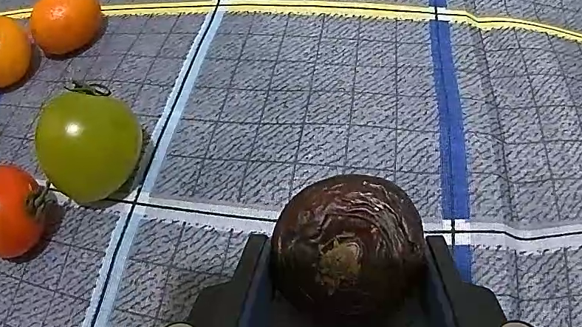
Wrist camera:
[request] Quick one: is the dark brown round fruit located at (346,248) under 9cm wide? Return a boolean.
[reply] True
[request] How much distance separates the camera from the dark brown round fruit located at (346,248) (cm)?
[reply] 10.0cm
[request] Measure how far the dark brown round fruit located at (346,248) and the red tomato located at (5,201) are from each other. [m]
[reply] 0.107m
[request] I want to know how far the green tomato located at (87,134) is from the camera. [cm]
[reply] 12.0cm
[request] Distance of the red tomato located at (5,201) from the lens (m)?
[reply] 0.111m
